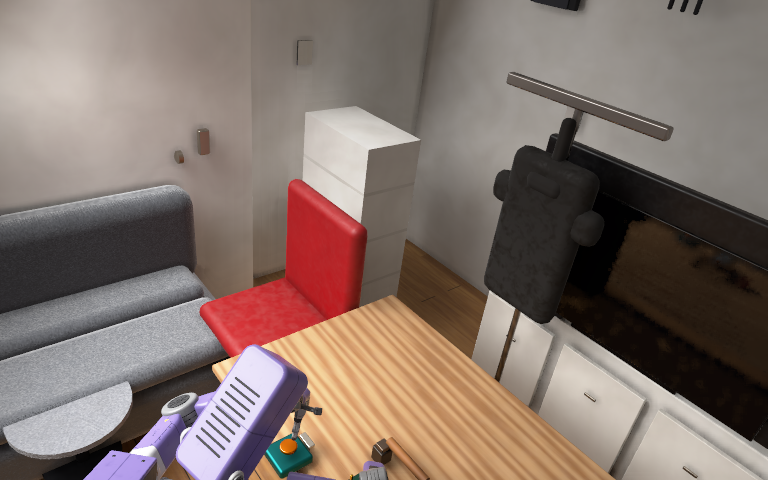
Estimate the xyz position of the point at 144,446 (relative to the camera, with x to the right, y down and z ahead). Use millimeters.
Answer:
(-539, 464, 1235)

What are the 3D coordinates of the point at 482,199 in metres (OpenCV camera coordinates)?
(0.677, -0.278, 3.773)

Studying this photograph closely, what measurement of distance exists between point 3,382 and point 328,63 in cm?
235.6

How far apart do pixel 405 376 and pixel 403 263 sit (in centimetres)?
209.4

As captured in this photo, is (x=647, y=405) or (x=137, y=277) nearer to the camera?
(x=647, y=405)

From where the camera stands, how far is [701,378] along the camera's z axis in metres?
2.12

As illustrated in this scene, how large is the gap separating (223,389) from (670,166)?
2.50 metres

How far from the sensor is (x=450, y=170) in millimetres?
3946

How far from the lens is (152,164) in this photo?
112.06 inches

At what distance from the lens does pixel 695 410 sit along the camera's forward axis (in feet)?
7.32

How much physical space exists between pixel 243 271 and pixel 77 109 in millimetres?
1412

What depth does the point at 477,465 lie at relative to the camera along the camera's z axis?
1831 mm

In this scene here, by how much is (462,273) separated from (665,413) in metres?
1.96

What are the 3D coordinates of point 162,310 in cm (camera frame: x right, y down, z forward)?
(-107.0, 34.1, 265.4)

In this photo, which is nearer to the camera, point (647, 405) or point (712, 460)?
point (712, 460)

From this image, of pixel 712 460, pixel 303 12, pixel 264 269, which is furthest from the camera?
pixel 264 269

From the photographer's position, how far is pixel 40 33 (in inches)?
89.88

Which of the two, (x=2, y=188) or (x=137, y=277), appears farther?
(x=137, y=277)

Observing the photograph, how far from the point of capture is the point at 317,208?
2.47 meters

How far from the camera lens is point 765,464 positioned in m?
2.06

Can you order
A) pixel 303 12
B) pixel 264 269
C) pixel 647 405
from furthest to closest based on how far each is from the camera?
1. pixel 264 269
2. pixel 303 12
3. pixel 647 405

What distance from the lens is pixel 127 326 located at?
2.52 metres

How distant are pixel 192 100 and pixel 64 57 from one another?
0.60 meters
